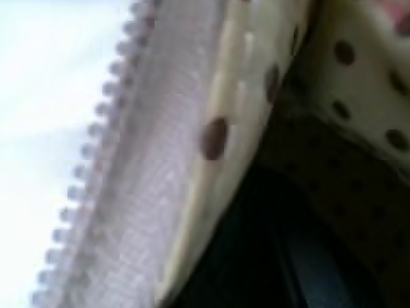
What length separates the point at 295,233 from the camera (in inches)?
2.65

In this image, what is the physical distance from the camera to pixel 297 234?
0.067 meters

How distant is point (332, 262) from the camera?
6.5 cm

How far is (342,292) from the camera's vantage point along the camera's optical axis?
0.204 ft

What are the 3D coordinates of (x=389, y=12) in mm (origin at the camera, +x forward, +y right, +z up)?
(59, 25, 19)

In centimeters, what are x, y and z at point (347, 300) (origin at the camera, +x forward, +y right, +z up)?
(6.1, 2.0, -2.1)

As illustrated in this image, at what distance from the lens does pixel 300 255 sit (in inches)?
2.56

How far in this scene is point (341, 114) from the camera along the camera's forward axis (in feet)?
0.234

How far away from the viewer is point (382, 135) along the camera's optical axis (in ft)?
0.223

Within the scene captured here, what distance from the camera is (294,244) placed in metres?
0.066

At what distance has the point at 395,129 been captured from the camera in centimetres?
6.6
